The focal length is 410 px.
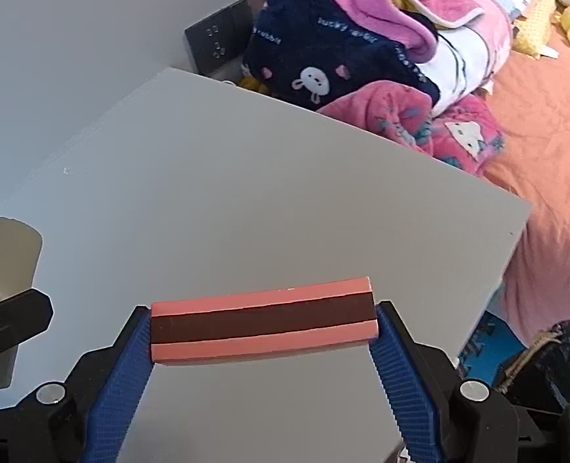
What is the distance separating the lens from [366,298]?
0.359 feet

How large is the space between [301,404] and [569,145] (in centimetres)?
77.8

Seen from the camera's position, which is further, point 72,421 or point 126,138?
point 126,138

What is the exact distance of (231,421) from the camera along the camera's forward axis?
0.749ft

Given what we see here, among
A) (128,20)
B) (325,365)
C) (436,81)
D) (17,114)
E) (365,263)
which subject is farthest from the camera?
(436,81)

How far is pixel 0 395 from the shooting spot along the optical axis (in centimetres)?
25.2

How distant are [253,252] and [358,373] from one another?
0.121m

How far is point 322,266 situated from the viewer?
0.287 metres

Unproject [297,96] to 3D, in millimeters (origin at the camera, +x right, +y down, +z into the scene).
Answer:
(18, -182, 525)

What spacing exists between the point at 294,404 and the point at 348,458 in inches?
1.87

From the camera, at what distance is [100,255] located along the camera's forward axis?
32.8 cm

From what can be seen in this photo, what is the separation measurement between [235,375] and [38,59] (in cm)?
41.5

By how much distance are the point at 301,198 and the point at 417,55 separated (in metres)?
0.305

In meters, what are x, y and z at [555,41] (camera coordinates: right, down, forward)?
(0.824, -0.555, 0.913)

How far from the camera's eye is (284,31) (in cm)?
51.2

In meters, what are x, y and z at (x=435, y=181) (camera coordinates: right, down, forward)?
(0.125, -0.040, 0.317)

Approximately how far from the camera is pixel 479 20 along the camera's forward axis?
25.53 inches

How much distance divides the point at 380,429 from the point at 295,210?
18.1 cm

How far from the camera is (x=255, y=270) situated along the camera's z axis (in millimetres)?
295

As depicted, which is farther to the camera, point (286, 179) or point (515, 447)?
point (286, 179)

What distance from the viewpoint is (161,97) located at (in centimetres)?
47.5

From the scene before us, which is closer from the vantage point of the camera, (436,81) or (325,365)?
(325,365)

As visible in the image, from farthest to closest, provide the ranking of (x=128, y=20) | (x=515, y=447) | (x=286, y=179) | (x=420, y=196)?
(x=128, y=20)
(x=286, y=179)
(x=420, y=196)
(x=515, y=447)
